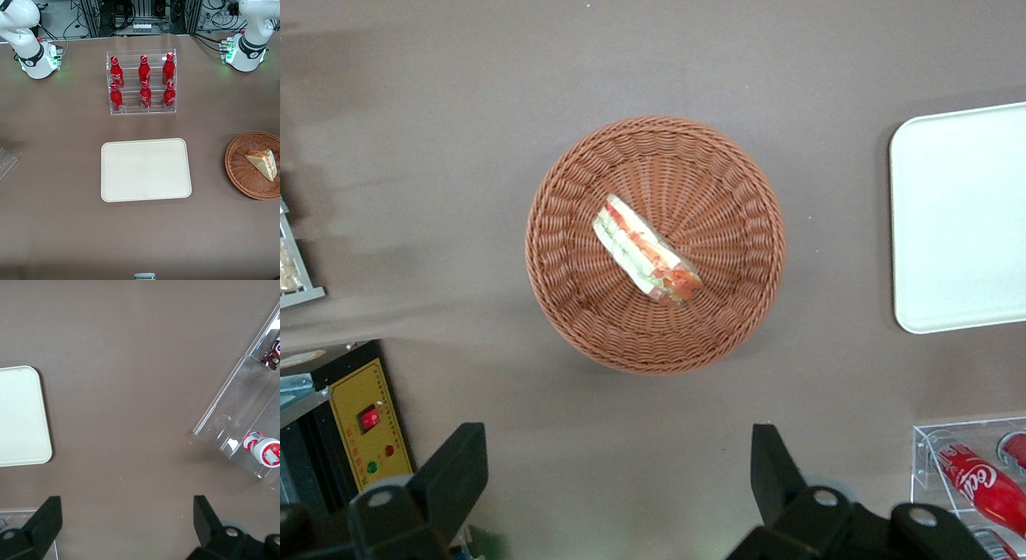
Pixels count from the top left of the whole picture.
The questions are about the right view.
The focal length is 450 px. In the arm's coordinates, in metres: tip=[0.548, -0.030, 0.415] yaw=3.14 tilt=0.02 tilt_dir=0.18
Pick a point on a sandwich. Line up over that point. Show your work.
Sandwich: pixel (646, 249)
Going straight down, the gripper lands at: (648, 289)
Gap right in the picture ≈ -0.002 m
Gap up in the picture ≈ 0.036 m
Picture right, in the arm's axes = (cos(yaw), sin(yaw)) = (cos(3.14), sin(3.14)) = (-1.000, 0.002)
Picture up, in the arm's axes = (-sin(yaw), cos(yaw)) = (-0.002, -1.000)
Move = gap right × picture right + gap up × picture up = -0.002 × (-1.000, 0.002) + 0.036 × (-0.002, -1.000) = (0.002, -0.036) m
Goal = tip + move = (0.548, -0.030) + (0.002, -0.036) = (0.550, -0.066) m
Length of the move = √(0.002² + (-0.036)²) = 0.036 m
Lined up to begin with (within 0.02 m)? 0.036 ≥ 0.02, so no
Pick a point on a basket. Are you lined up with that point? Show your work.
Basket: pixel (571, 233)
Going straight down, the gripper lands at: (648, 289)
Gap right in the picture ≈ -0.096 m
Gap up in the picture ≈ 0.051 m
Picture right, in the arm's axes = (cos(yaw), sin(yaw)) = (cos(3.14), sin(3.14)) = (-1.000, 0.002)
Picture up, in the arm's axes = (-sin(yaw), cos(yaw)) = (-0.002, -1.000)
Move = gap right × picture right + gap up × picture up = -0.096 × (-1.000, 0.002) + 0.051 × (-0.002, -1.000) = (0.096, -0.051) m
Goal = tip + move = (0.548, -0.030) + (0.096, -0.051) = (0.644, -0.081) m
Length of the move = √(0.096² + (-0.051)²) = 0.109 m
Lined up (within 0.02 m)? 0.109 ≥ 0.02, so no
